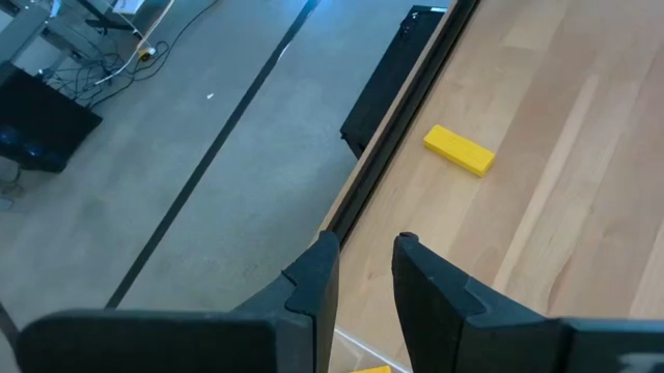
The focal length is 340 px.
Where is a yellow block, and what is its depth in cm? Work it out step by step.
Position in the image: (443, 141)
Endpoints: (428, 133), (488, 165)
Size in the image = √((488 - 428)² + (165 - 133)²) = 68 px
Actual size ≈ 7.3 cm
Depth = focal length × actual size / size in the image = 340 × 7.3 / 68 = 36.5 cm
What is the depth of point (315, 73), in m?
1.668
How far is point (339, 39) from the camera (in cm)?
171.3
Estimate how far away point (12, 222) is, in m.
2.048
